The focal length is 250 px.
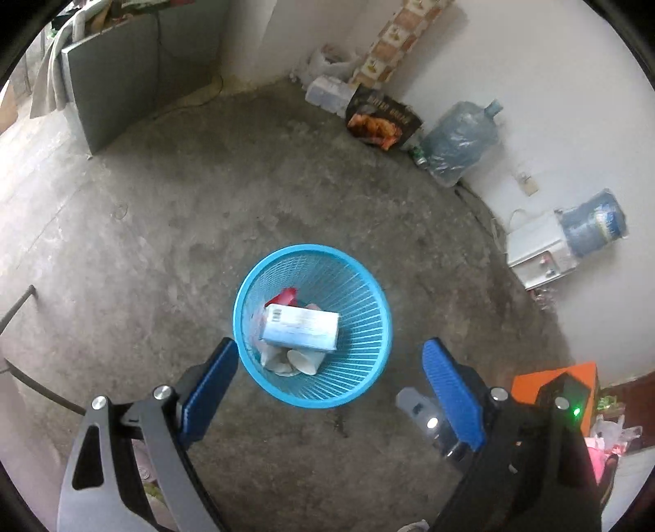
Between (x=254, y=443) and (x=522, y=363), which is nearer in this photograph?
(x=254, y=443)

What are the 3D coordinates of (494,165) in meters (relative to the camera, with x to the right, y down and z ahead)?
(0.877, -0.576, 1.015)

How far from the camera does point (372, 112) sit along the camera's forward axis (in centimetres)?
75.4

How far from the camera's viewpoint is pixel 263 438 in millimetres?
442

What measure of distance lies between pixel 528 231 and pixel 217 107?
162.7cm

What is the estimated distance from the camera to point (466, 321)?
803 millimetres

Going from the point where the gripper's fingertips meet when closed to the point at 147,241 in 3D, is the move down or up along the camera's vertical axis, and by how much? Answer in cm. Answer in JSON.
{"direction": "up", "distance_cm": 11.3}

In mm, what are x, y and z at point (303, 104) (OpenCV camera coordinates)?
(-97, -693, 846)

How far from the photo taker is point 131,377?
1.207 ft

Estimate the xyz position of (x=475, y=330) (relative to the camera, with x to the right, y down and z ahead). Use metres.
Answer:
(0.550, 0.207, 0.809)

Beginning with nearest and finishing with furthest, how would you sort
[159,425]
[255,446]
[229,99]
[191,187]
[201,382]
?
[159,425], [201,382], [255,446], [191,187], [229,99]

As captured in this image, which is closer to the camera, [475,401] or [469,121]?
[475,401]

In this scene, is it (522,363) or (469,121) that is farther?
(522,363)

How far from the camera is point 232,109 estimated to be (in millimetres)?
696

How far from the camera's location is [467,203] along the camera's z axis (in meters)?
1.09

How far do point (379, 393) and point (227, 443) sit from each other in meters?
0.39

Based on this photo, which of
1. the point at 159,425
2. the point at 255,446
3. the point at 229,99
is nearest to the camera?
the point at 159,425

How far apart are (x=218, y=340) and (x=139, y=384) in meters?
0.21

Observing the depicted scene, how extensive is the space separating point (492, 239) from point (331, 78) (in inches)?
43.13

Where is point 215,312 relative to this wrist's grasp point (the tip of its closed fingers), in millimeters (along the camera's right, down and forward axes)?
(-237, 43, 362)

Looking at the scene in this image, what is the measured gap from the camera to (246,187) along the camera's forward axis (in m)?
0.62

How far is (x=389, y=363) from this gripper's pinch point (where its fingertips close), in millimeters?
553

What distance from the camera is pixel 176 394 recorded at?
6.9cm

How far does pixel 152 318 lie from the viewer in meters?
0.43

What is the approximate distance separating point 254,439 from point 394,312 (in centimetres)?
48.4

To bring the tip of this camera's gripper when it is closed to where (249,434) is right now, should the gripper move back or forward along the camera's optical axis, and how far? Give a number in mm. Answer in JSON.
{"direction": "forward", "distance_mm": 303}

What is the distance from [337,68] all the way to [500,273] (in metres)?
1.22
